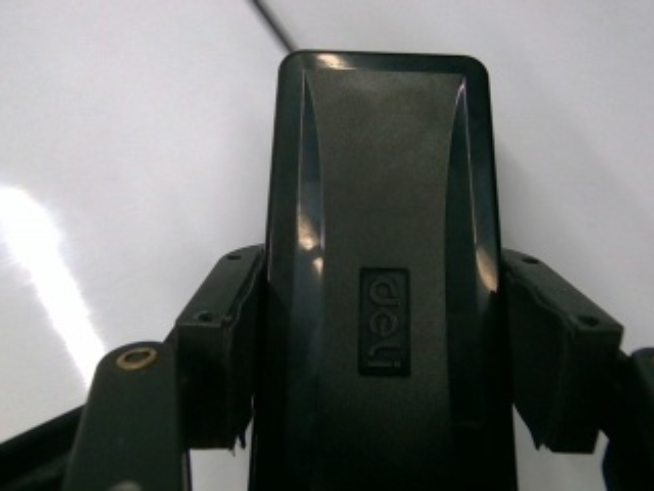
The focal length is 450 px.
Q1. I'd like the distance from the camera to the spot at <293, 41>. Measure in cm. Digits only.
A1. 14.1

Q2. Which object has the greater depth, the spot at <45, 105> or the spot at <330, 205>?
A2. spot at <45, 105>

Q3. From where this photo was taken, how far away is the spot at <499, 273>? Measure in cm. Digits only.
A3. 8.0

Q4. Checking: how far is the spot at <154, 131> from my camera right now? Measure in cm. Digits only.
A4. 13.1

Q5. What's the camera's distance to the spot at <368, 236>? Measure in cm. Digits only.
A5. 8.1

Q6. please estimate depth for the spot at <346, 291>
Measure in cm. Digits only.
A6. 7.8

